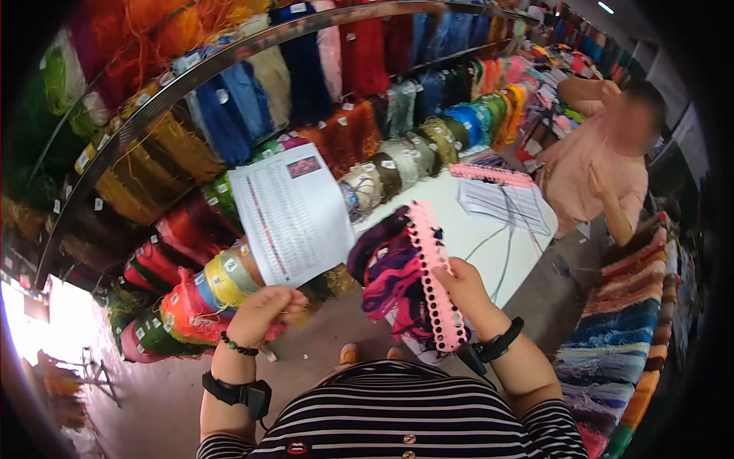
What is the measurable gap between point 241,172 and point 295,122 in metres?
0.168

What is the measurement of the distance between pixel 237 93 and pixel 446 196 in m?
0.520

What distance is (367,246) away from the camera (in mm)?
506

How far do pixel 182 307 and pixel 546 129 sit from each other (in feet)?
7.965

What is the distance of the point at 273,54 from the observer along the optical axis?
0.972 ft

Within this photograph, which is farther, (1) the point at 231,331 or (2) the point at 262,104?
(2) the point at 262,104

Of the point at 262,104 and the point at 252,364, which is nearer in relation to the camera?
the point at 252,364

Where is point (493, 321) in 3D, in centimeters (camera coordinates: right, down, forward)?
(21.8, 14.6, 31.8)

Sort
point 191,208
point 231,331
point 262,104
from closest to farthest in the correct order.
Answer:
point 231,331 → point 262,104 → point 191,208

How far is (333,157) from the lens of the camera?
60.0 centimetres

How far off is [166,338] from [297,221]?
0.523m

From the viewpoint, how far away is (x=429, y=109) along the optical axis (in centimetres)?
68.3

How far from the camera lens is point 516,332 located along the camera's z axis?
29.7 centimetres

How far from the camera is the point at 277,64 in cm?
31.8

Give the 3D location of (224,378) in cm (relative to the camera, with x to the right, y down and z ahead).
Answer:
(-20.5, 22.3, 26.3)

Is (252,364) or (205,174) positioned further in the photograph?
(205,174)

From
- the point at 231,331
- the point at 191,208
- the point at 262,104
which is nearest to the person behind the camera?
the point at 231,331

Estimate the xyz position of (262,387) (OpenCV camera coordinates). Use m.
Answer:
(-0.142, 0.229, 0.270)

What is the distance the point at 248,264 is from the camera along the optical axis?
416 millimetres

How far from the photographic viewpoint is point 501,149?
177.4cm

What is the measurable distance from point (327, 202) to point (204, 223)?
319mm

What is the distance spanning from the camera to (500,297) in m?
0.465

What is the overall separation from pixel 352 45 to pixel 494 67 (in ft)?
2.582
